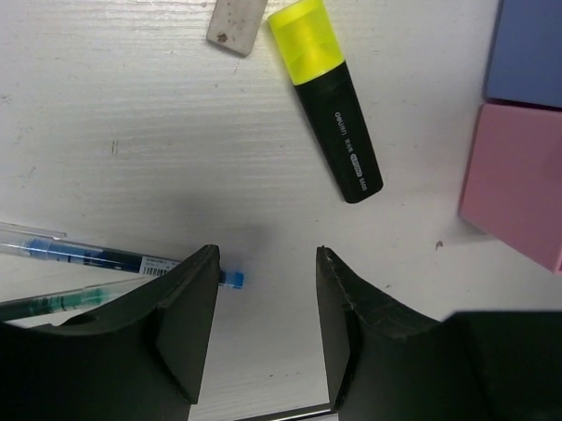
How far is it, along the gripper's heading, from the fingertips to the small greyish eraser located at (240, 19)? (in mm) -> Roughly 83 mm ahead of the tips.
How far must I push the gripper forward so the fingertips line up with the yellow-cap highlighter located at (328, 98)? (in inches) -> Close to 2.8 in.
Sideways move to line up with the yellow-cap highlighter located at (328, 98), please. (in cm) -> 2.8 cm right to line up with the yellow-cap highlighter located at (328, 98).
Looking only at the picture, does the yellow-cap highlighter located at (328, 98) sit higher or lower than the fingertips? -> The yellow-cap highlighter located at (328, 98) is higher in the picture.
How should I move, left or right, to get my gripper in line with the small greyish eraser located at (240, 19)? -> Left, judging by the image.
